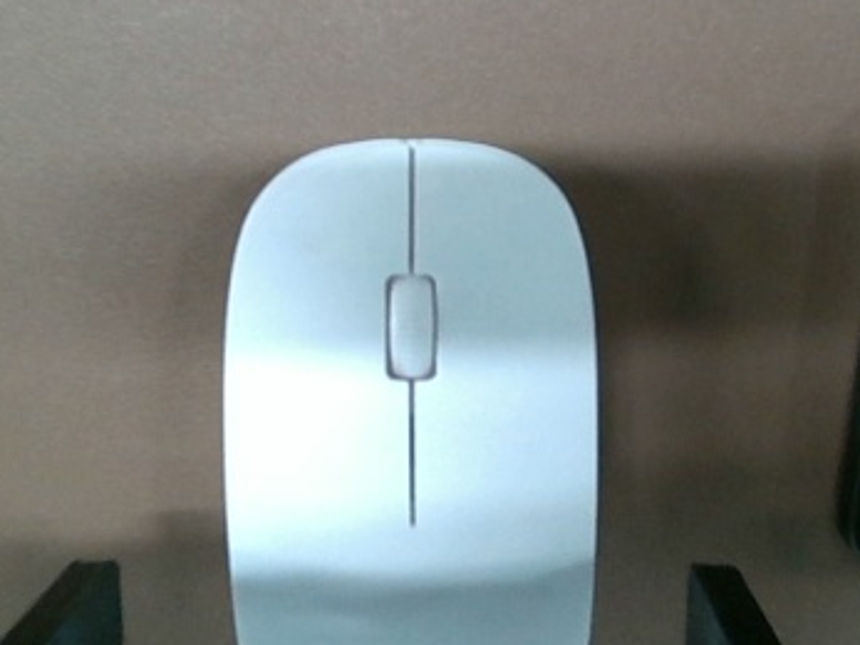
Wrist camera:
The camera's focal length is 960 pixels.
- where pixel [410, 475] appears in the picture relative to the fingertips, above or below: Above.
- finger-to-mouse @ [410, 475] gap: 25mm.
